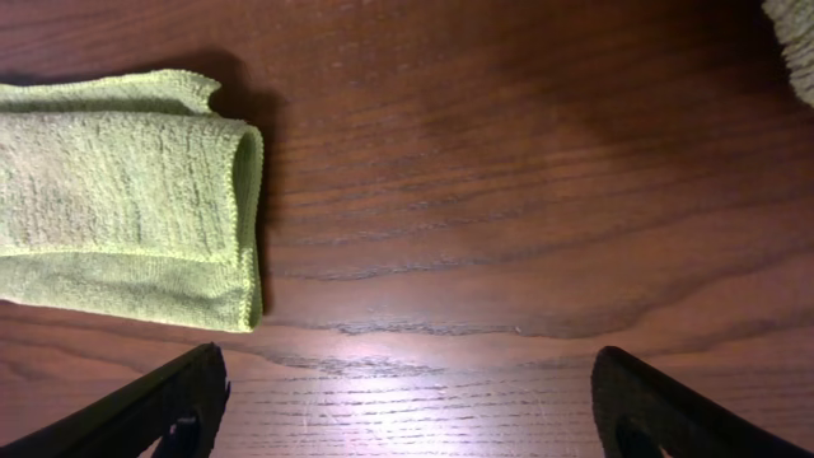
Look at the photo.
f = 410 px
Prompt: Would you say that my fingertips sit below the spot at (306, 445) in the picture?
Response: No

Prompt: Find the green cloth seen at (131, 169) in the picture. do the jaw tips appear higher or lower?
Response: Lower

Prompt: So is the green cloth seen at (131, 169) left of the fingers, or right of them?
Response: Left

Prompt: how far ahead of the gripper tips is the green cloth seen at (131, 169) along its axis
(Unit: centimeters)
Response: 10.8cm

